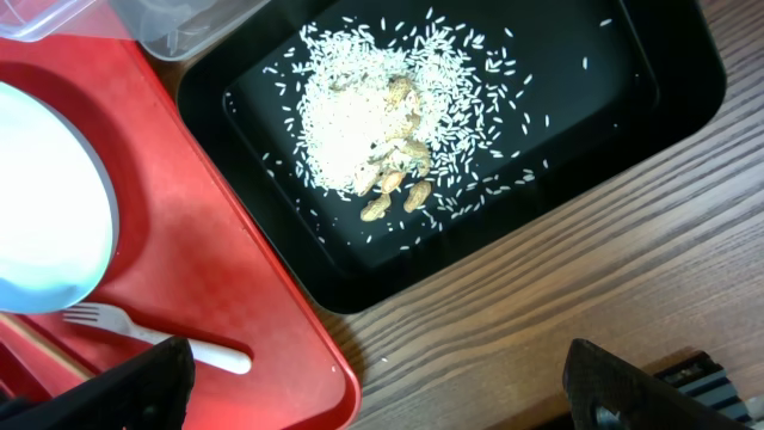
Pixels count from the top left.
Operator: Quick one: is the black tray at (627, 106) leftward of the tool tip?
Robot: No
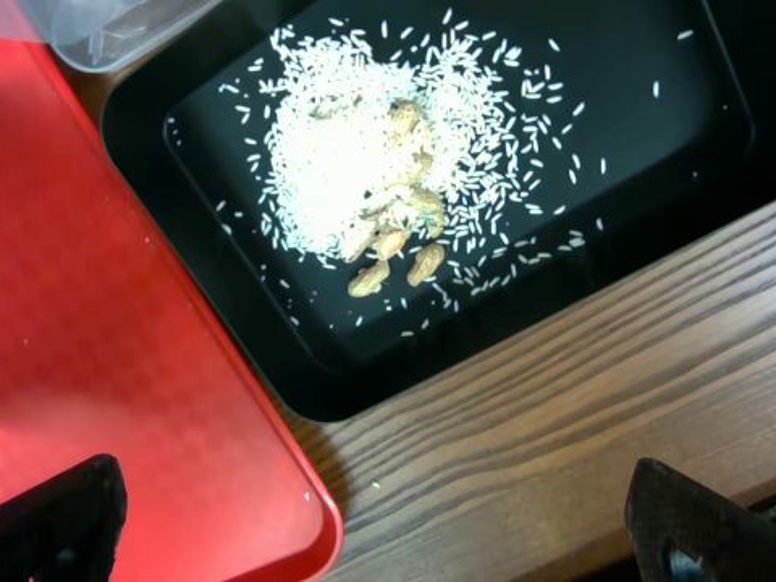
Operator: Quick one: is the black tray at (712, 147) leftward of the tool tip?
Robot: No
